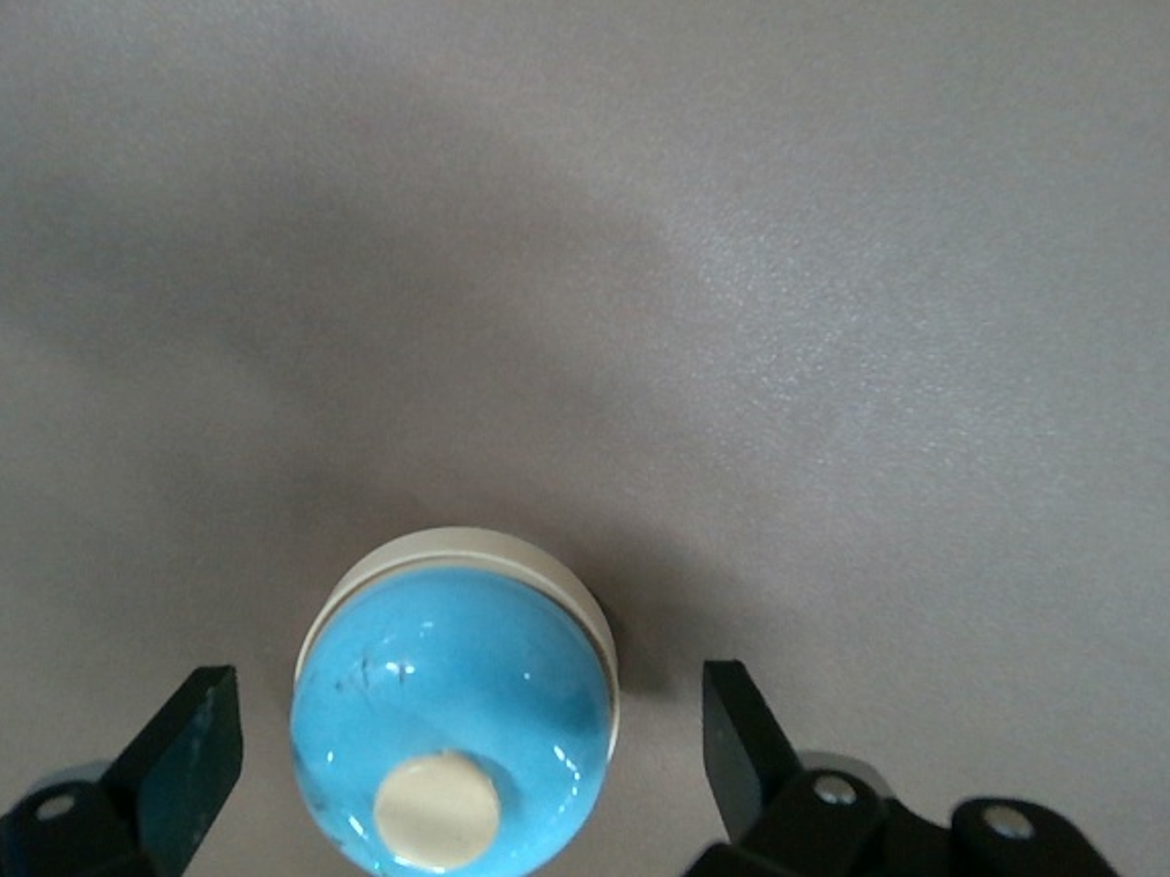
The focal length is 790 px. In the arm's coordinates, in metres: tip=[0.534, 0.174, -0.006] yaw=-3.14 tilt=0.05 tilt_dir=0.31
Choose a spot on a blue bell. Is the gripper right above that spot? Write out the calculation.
Blue bell: at (453, 725)
Going straight down, the gripper lands at: (470, 677)
Offset right in the image ≈ 0.001 m
Offset up in the image ≈ 0.012 m, ignoring height (the point only appears below the landing spot because of the viewpoint)
Image right, in the arm's axes = (cos(yaw), sin(yaw)) = (cos(-3.14), sin(-3.14)) = (-1.000, -0.002)
Image up, in the arm's axes = (-sin(yaw), cos(yaw)) = (0.002, -1.000)
Move = offset right · image right + offset up · image up = 0.001 · (-1.000, -0.002) + 0.012 · (0.002, -1.000) = (-0.001, -0.012) m
Goal = tip + move = (0.534, 0.174) + (-0.001, -0.012) = (0.533, 0.162) m
Length of the move = √((-0.001)² + (-0.012)²) = 0.012 m
Lined up (within 0.02 m)? 0.012 < 0.02, so yes
